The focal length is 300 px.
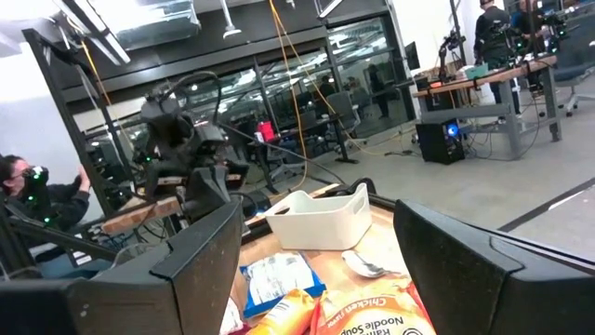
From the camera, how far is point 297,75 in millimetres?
4730

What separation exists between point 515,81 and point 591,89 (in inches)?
72.69

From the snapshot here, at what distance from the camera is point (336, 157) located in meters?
5.118

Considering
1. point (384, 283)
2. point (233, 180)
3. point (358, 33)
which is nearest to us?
point (384, 283)

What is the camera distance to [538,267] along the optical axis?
6.2cm

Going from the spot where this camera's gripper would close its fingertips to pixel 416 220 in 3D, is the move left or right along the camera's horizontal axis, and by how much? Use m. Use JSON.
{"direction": "right", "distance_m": 0.028}

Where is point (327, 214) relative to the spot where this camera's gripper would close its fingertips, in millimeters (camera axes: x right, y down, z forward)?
(46, 69, 426)

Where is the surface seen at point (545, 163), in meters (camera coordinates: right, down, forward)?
(2.203, -0.013, 2.642)

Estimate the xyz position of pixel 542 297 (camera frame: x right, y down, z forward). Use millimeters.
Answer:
(44, 24, 53)

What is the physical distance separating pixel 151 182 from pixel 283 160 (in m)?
4.389

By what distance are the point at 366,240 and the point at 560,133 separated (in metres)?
3.587

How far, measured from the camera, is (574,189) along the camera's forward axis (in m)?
2.098

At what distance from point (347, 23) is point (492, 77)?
2.818 meters

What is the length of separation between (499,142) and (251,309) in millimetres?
3726

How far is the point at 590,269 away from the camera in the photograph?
1.055ft

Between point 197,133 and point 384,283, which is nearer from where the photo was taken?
point 384,283

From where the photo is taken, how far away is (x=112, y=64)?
12.506 ft

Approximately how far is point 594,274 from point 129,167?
2787 millimetres

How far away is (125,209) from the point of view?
5.794 ft

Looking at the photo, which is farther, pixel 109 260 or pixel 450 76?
pixel 450 76

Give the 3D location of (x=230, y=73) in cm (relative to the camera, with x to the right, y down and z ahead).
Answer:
(-96.1, -134.0, 442.0)

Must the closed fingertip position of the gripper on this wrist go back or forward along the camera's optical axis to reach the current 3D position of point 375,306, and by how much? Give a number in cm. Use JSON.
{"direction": "forward", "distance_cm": 21.7}

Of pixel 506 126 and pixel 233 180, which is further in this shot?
pixel 506 126

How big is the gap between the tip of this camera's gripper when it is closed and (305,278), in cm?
38.1

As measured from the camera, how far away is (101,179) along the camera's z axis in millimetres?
1780

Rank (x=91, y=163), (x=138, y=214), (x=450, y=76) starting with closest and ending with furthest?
(x=138, y=214) → (x=91, y=163) → (x=450, y=76)

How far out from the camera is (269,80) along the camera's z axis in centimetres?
461.4
